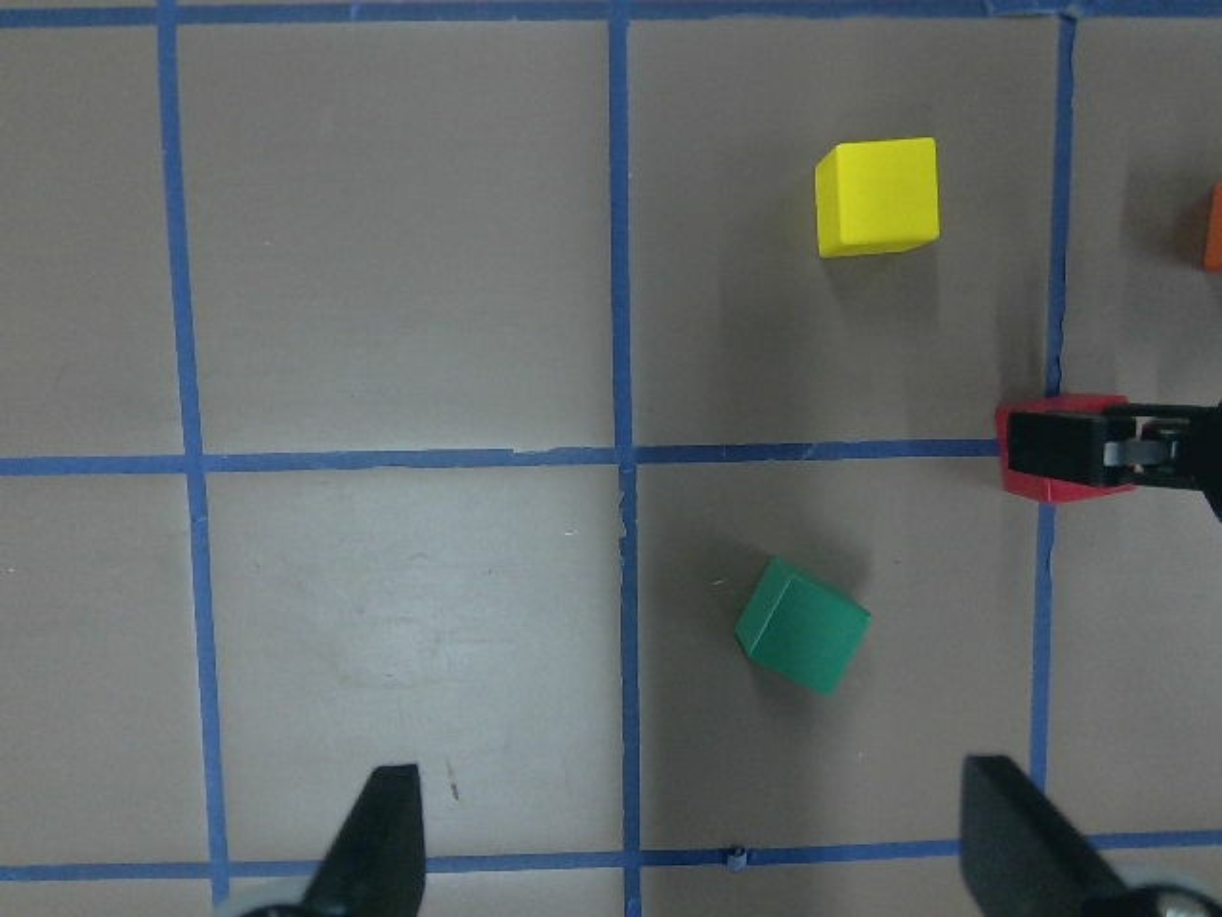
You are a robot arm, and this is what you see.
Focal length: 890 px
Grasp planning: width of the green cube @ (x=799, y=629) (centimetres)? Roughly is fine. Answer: 6 centimetres
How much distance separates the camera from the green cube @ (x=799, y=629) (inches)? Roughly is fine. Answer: 18 inches
